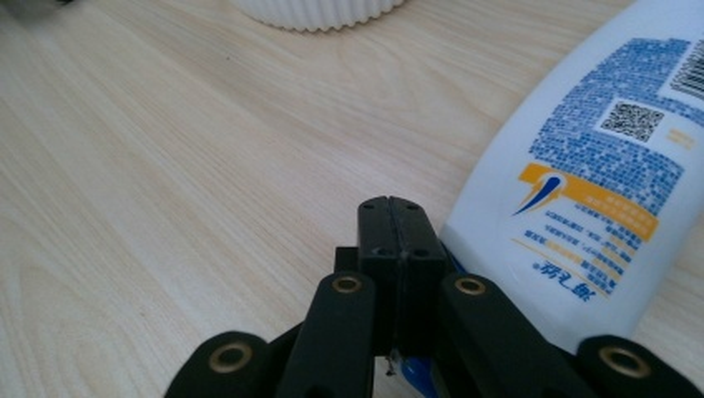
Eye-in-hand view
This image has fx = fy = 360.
<question>Which is farther out, point <286, 106> or the bottle at pixel <598, 181>?
Options: point <286, 106> | the bottle at pixel <598, 181></question>
<answer>point <286, 106></answer>
<question>Which is farther out, point <293, 276> or point <110, 48>?
Options: point <110, 48> | point <293, 276></question>
<answer>point <110, 48></answer>
<question>Which is farther out, point <93, 347> or point <417, 85>?
Options: point <417, 85> | point <93, 347></question>
<answer>point <417, 85></answer>
<question>Which is farther out, point <123, 271> or point <224, 97>?
Options: point <224, 97> | point <123, 271></question>
<answer>point <224, 97></answer>
